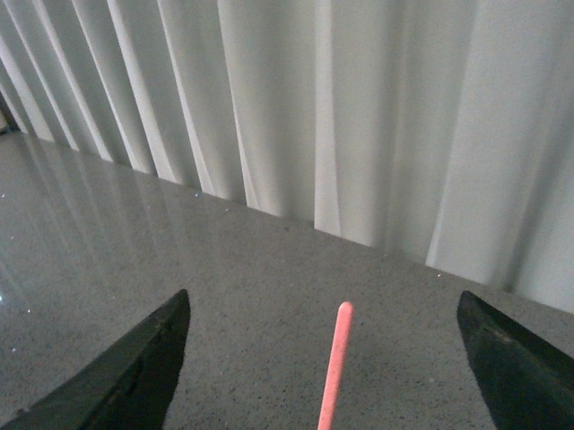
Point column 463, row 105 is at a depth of 0.38 m.
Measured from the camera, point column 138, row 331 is 0.08 m away.
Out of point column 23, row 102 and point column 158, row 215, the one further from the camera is point column 23, row 102.
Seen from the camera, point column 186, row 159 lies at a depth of 0.77 m.
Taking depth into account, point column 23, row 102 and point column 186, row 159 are 0.63 m apart.
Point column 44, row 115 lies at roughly 1.00 m from the camera.
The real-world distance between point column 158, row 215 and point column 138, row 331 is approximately 0.66 m.
